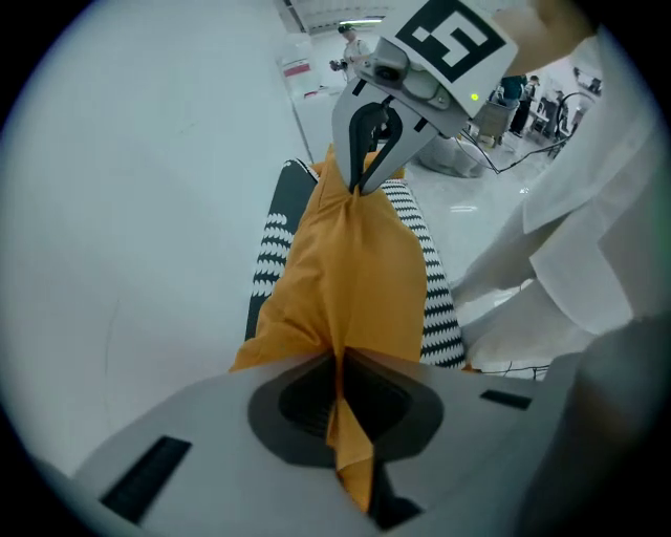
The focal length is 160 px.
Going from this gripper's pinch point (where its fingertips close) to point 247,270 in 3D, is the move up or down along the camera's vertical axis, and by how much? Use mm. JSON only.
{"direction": "up", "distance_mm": 51}

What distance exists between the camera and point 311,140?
1.135m

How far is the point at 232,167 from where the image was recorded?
14.63 inches

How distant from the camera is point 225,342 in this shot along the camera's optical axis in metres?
0.304

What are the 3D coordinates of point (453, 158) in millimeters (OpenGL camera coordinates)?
(1119, 1069, -1143)

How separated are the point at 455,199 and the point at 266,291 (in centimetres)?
166.8

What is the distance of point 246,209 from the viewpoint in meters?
0.439

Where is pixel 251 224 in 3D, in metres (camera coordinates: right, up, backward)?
(-0.275, 0.141, -0.457)

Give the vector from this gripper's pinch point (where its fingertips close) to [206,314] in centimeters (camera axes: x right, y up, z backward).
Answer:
(-28.6, -4.2, -16.1)

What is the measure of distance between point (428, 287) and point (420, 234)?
0.887ft

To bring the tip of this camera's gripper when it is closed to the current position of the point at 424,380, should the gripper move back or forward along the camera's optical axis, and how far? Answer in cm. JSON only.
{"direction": "back", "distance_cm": 5.5}

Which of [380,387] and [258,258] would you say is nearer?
[380,387]

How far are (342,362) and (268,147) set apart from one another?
84.1cm

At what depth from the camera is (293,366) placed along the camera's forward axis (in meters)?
0.075

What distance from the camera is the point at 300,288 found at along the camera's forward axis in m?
0.126

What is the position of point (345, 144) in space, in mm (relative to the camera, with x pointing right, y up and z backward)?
(8, 124, -133)

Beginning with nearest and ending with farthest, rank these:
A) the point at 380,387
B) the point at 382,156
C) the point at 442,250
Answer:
the point at 380,387, the point at 382,156, the point at 442,250

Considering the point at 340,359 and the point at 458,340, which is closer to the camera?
the point at 340,359

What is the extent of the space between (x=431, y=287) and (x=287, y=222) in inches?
24.45

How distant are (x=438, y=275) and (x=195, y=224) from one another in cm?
82.2

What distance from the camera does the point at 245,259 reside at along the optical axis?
1.379 feet

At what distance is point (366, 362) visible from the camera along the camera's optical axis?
0.083 m

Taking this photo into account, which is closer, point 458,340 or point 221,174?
point 221,174

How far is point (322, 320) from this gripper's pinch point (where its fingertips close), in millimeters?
25

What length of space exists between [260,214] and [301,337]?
1.729 feet

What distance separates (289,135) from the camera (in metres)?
0.831

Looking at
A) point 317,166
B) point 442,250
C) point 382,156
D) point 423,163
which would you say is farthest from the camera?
point 423,163
